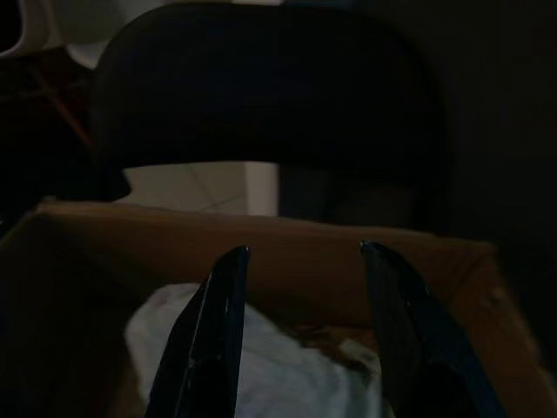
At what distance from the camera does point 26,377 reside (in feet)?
1.082

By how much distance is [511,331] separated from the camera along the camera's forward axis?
277 millimetres

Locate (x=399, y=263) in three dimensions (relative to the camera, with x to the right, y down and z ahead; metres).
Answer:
(0.032, 0.016, 0.093)

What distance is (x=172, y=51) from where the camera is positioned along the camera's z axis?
376mm

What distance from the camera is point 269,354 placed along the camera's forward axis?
270 millimetres

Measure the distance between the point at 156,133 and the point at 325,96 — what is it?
0.635ft

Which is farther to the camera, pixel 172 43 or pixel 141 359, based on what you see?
pixel 172 43

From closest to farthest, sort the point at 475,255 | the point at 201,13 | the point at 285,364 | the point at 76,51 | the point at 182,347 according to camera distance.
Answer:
the point at 182,347
the point at 285,364
the point at 475,255
the point at 201,13
the point at 76,51

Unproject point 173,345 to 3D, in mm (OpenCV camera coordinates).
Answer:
(-22, 29, 73)

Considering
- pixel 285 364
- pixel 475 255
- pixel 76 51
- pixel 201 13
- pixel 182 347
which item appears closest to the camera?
pixel 182 347

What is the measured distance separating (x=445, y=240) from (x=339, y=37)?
0.756ft

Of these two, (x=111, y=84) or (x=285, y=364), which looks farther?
(x=111, y=84)

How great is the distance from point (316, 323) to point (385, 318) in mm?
335

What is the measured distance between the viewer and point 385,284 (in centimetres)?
9.1

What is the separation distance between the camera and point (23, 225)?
0.328 m

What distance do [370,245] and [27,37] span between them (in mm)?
1297

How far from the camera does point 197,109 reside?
0.393 m

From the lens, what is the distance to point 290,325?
410mm

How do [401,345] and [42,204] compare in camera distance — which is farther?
[42,204]

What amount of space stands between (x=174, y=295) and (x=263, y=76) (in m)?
0.241

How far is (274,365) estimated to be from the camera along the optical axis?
264 millimetres

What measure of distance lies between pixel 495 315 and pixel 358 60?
275mm

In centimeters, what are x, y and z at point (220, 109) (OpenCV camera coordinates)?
(-6.3, -10.5, 39.3)
